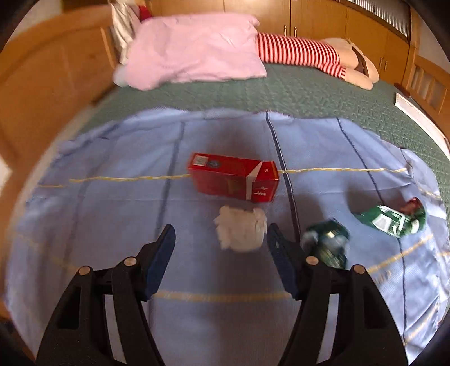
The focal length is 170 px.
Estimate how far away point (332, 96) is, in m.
0.395
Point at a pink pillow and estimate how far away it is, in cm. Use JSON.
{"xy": [194, 50], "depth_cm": 44.5}
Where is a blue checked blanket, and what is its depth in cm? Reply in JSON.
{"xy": [112, 197], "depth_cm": 22.7}
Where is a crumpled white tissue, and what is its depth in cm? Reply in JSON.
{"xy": [241, 230], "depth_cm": 18.6}
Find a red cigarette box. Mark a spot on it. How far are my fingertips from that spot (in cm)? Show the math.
Where the fingertips would meet: at (224, 230), depth ≈ 12.9 cm
Red cigarette box: at (234, 177), depth ≈ 17.2 cm
Ahead = object depth - fingertip depth = 17.2 - 12.9 = 4.3 cm
Right of the fingertips ≈ 1.1 cm
Down from the fingertips ≈ -4.2 cm
Total distance = √(ahead² + right² + down²) = √(4.3² + 1.1² + (-4.2)²) = 6.1 cm
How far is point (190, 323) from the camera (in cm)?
12.8
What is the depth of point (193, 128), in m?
0.308
